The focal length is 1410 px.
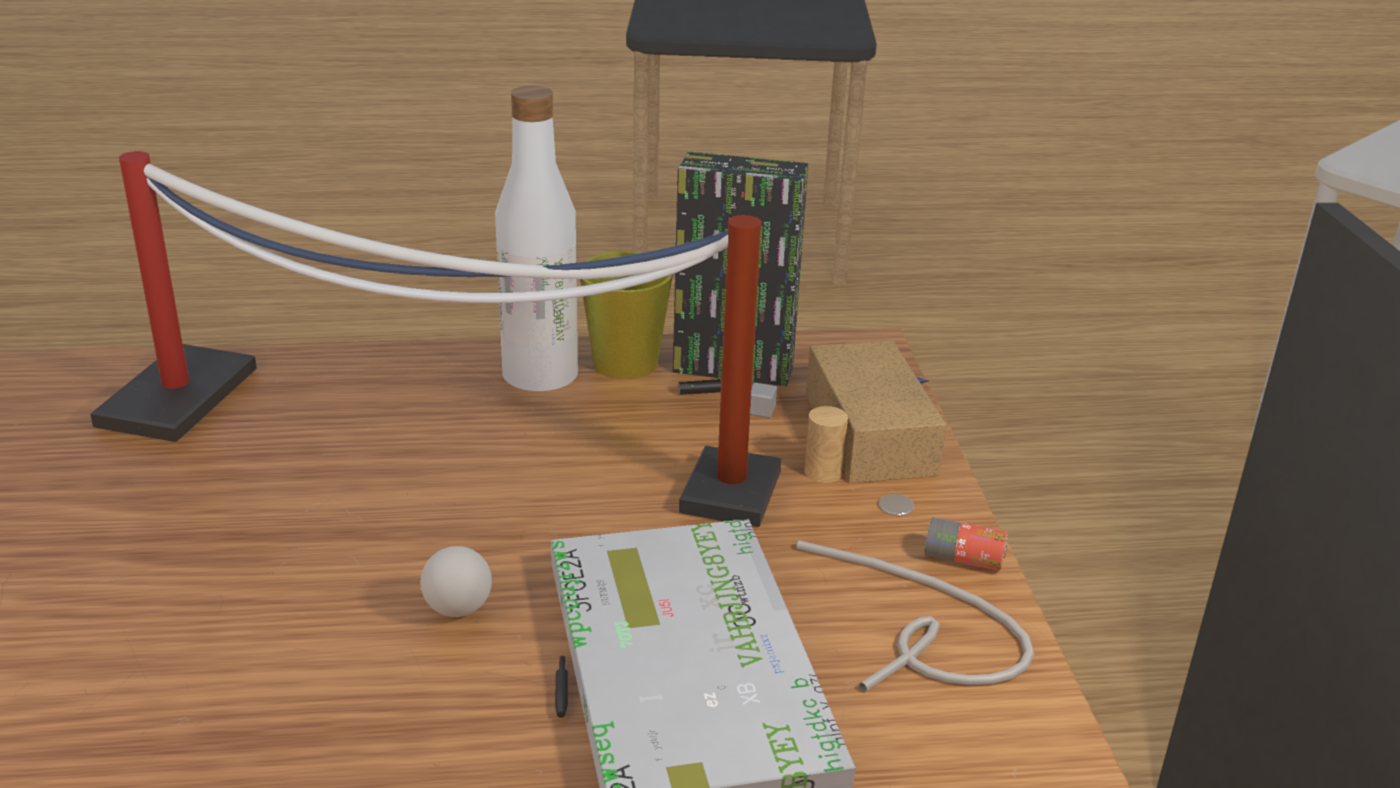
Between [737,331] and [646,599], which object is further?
[737,331]

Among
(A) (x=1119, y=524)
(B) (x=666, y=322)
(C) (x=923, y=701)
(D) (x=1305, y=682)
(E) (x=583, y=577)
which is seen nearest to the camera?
(C) (x=923, y=701)

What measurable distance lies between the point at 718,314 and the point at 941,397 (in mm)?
1277

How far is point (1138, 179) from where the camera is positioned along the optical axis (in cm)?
318.2

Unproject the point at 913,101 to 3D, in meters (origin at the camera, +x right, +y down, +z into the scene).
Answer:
(0.546, -0.748, 3.600)

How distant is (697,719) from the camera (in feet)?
2.512

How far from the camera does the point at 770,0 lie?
266.4cm

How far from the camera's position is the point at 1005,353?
8.043ft

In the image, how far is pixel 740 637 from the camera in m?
0.825

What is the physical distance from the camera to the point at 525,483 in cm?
99.1

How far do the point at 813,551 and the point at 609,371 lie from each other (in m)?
0.270

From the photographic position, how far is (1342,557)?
3.892 feet

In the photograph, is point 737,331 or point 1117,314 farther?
point 1117,314

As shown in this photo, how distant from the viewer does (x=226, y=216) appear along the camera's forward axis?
2848mm

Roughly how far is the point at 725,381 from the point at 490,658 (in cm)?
23.9

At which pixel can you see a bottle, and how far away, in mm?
(536, 239), 1036 mm

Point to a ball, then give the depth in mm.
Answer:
(456, 581), 839 mm

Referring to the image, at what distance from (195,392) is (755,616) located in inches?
18.97

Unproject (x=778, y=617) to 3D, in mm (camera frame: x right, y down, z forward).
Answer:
(47, 134, 842)
